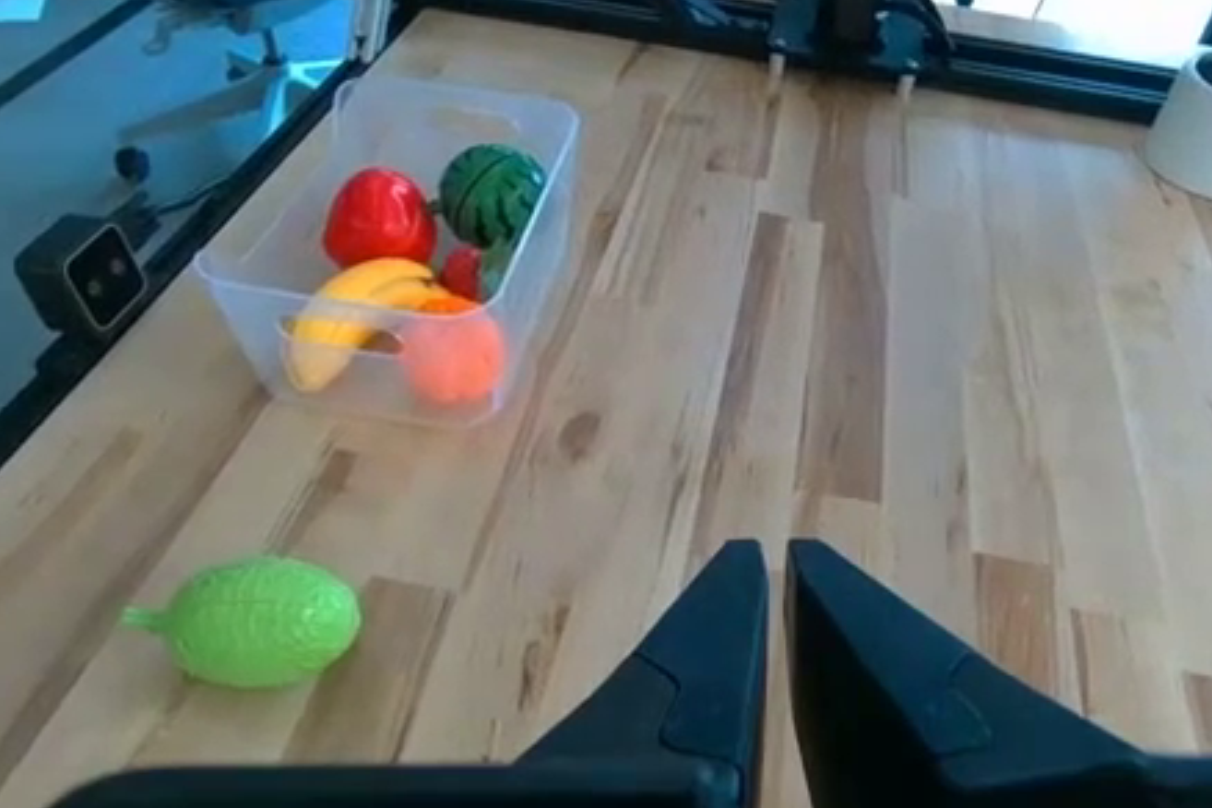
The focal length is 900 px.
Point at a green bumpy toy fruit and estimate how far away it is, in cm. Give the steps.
Location: (258, 623)
Opposite edges: (230, 566), (257, 687)
Span in pixels = sqrt((257 - 230)^2 + (687 - 566)^2) = 124 px
Real span ≈ 4.6 cm
Depth = focal length * real span / span in pixels = 900 * 4.6 / 124 = 33.4 cm
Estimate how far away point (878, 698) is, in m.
0.068
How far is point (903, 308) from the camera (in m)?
0.558
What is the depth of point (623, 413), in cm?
47.9
